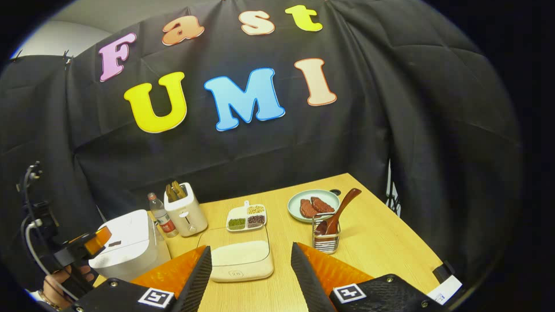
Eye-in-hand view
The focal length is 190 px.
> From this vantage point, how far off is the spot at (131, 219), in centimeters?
It's 45.5 cm away.
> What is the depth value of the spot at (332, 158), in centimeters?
Estimated at 100.9 cm.
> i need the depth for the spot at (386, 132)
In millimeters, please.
893 mm from the camera.
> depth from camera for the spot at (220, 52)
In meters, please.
That's 0.746 m.
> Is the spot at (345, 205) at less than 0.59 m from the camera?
Yes.
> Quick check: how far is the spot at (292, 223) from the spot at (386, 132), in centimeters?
Roughly 75.4 cm in a straight line.
